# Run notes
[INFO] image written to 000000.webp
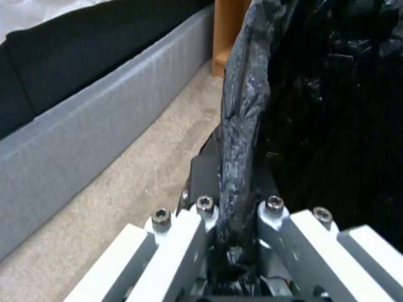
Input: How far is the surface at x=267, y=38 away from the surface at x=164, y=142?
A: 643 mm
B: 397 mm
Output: A: 643 mm
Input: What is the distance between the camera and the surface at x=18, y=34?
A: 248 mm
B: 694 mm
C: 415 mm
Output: C: 415 mm
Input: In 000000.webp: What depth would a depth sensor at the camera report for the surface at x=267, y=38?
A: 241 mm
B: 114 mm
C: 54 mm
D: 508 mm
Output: B: 114 mm
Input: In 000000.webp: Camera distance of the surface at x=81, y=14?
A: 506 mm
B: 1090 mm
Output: A: 506 mm
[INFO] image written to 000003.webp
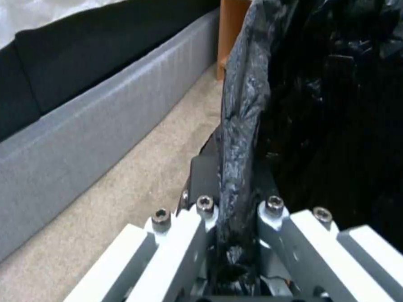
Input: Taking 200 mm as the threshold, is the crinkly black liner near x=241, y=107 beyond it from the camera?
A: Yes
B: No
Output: B: No
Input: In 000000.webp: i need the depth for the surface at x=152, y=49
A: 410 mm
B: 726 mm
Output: B: 726 mm
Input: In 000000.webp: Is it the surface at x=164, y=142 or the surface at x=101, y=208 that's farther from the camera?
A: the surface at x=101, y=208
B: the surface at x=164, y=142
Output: B: the surface at x=164, y=142
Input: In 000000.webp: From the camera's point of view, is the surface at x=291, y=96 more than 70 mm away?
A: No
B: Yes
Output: B: Yes
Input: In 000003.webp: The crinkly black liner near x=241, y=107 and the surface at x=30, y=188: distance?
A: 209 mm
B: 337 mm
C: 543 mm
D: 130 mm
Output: C: 543 mm
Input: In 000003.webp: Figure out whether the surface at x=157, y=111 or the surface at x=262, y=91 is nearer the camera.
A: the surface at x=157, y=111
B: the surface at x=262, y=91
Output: B: the surface at x=262, y=91
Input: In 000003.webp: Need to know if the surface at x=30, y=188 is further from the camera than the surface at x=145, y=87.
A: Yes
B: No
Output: B: No
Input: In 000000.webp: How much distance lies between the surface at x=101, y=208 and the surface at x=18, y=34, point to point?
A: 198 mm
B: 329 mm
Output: B: 329 mm
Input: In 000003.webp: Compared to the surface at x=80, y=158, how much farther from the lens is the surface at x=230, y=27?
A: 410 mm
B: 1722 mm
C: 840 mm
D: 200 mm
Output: A: 410 mm
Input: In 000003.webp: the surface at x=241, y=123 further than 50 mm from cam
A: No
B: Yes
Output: B: Yes
